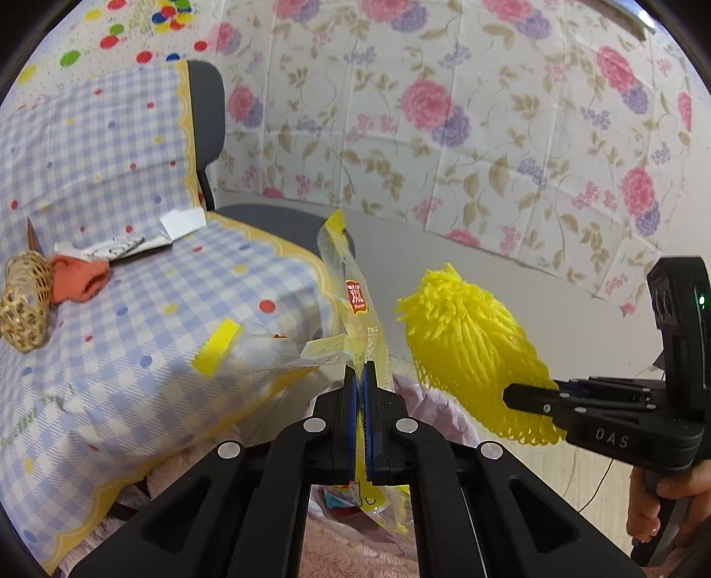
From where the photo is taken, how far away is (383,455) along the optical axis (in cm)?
6.9

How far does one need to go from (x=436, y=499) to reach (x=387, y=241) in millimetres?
612

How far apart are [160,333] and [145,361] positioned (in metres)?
0.031

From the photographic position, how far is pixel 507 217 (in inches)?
18.98

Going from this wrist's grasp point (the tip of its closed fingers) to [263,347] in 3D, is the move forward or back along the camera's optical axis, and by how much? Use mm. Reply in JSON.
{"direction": "forward", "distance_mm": 90}

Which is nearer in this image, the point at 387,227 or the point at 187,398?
the point at 187,398

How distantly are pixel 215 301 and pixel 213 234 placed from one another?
176mm

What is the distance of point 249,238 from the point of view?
0.339 metres

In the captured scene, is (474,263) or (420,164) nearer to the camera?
(420,164)

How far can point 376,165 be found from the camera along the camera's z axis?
538mm

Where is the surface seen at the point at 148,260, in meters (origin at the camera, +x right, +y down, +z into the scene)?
(-0.285, -0.058, 0.290)

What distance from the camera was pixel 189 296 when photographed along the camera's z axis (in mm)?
233

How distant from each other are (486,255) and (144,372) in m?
0.609

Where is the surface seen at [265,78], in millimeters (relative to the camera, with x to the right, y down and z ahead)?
(-232, -568, 490)

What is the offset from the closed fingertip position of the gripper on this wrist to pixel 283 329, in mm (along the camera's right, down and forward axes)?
(-67, -10, 112)

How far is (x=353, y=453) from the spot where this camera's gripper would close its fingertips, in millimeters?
61

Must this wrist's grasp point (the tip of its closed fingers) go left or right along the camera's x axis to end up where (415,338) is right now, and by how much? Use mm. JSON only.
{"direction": "right", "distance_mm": 36}

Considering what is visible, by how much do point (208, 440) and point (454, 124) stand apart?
24.19 inches

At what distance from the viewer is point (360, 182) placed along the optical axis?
573 mm

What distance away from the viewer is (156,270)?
26.9 centimetres

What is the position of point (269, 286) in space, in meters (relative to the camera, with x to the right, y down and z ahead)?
(-0.086, -0.016, 0.259)

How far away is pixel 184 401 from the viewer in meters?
0.169

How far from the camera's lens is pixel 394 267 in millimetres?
656

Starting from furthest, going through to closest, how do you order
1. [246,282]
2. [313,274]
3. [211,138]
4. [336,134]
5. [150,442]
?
[336,134] > [211,138] > [313,274] > [246,282] > [150,442]

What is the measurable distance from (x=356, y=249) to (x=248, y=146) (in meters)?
0.422

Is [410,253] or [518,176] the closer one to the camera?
[518,176]

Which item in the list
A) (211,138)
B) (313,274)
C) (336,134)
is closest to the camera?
(313,274)
